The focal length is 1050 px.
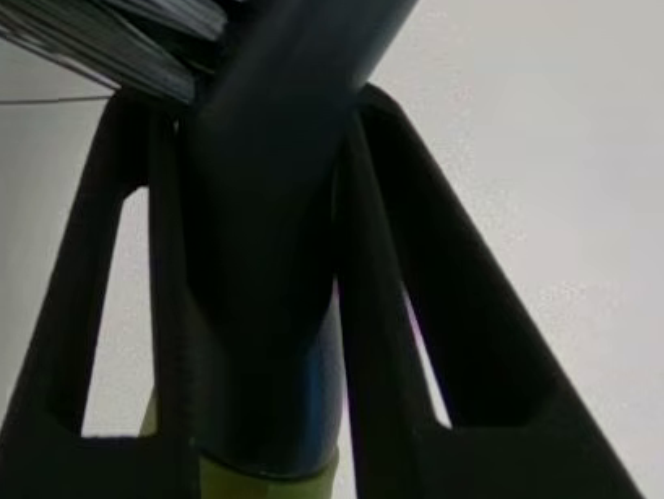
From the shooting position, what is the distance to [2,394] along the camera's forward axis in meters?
0.194

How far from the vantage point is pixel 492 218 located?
0.208 m

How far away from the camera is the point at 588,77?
0.206m

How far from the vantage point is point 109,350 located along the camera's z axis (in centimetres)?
19.8

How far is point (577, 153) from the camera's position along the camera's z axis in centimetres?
20.9

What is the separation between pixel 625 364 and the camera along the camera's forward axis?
0.222 meters

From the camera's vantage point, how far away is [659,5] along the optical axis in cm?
20.6

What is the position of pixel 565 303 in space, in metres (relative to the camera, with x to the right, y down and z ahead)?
(0.044, 0.010, 0.216)

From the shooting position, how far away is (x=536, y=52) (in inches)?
7.96

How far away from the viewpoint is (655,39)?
20.7 cm

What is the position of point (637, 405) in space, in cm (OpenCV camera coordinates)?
(6.0, 3.1, 22.5)
